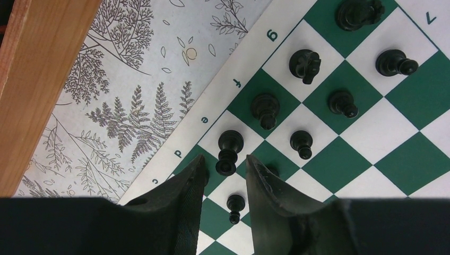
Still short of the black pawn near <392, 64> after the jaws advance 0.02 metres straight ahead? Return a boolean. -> True
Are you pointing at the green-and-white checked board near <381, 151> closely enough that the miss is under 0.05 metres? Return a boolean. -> False
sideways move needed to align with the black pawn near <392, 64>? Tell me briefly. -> From here, 0.097 metres to the right.
